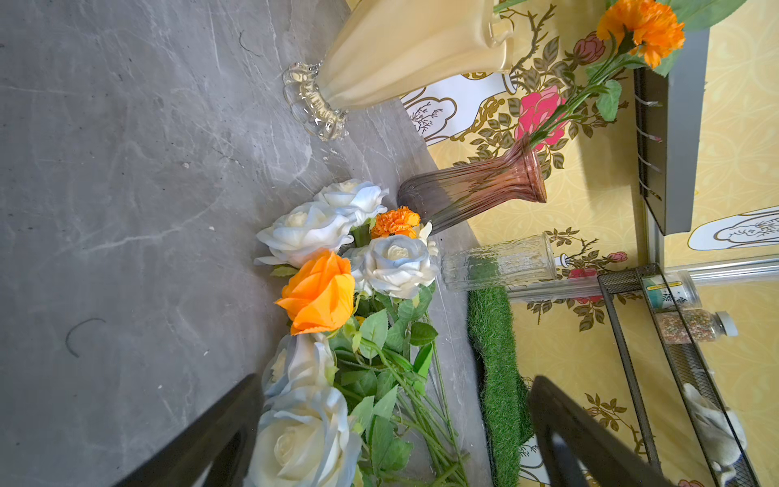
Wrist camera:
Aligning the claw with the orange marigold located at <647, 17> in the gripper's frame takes 236 millimetres to the right and 144 millimetres up.
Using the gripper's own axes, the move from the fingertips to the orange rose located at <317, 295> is 55 millimetres to the left, 41 millimetres down and 101 millimetres forward.
